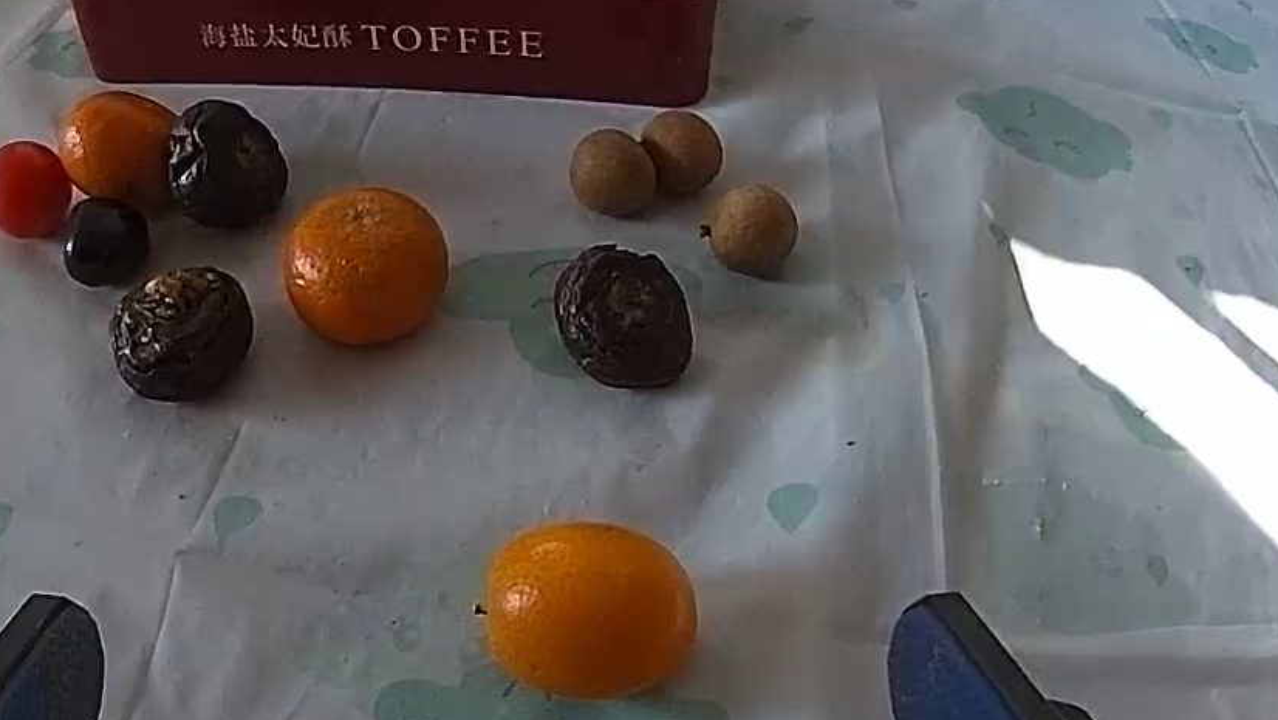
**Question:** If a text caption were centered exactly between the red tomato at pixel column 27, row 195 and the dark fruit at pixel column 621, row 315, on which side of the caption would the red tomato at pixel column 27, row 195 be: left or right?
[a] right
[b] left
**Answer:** [b] left

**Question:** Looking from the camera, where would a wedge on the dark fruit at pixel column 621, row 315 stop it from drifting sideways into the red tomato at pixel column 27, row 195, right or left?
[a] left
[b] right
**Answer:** [a] left

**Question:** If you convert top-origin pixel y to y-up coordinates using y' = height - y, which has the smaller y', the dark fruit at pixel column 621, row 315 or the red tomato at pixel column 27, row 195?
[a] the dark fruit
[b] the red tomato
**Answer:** [a] the dark fruit

